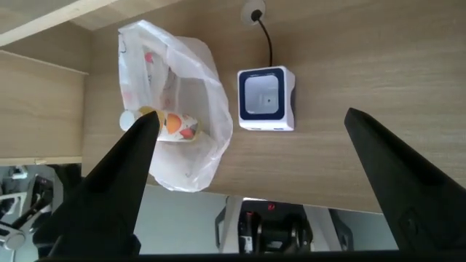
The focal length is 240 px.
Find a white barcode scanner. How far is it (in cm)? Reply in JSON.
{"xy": [266, 98], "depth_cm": 41.3}
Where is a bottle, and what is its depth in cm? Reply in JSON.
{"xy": [175, 125], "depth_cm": 49.1}
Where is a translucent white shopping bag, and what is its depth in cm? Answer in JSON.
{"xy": [191, 80], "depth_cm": 55.1}
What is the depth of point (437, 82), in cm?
35.2
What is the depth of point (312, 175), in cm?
42.1
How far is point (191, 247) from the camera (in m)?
1.346
